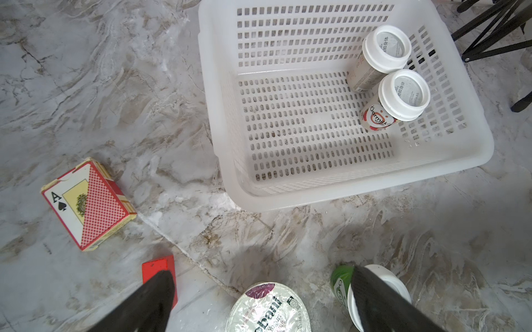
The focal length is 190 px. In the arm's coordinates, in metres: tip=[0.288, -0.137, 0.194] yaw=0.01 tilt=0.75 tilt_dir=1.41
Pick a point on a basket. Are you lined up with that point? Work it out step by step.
Basket: pixel (360, 183)
Where the gripper would land, going straight down: (244, 244)
Offset right in the picture: about 0.114 m
Offset up in the picture: about 0.064 m
Picture right, in the arm's axes = (cos(yaw), sin(yaw)) = (cos(0.01), sin(0.01)) = (1.000, 0.010)
Picture up, in the arm's axes = (-sin(yaw), cos(yaw)) = (-0.010, 1.000)
Move = offset right * picture right + offset up * picture up = 0.114 * (1.000, 0.010) + 0.064 * (-0.010, 1.000) = (0.113, 0.065) m
Target = tip + move = (0.288, -0.137) + (0.113, 0.065) = (0.401, -0.072) m
Length of the move = sqrt(0.113^2 + 0.065^2) = 0.130 m
Lined up (within 0.02 m)? 0.130 >= 0.02, so no
